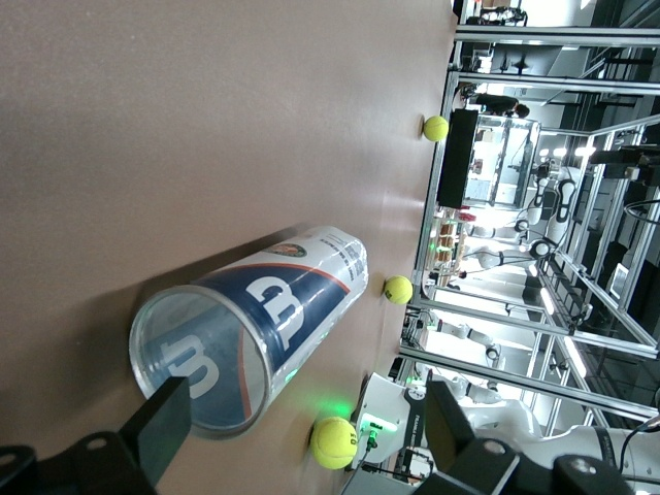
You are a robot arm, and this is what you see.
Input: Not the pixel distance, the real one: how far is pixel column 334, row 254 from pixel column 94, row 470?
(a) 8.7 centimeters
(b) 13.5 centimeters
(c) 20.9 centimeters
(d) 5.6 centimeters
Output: c
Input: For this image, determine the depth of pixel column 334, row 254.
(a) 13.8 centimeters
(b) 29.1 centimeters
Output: b
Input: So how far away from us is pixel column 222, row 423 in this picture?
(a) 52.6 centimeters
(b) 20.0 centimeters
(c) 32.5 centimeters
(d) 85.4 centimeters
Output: b
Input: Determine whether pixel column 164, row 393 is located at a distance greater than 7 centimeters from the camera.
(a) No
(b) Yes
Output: b
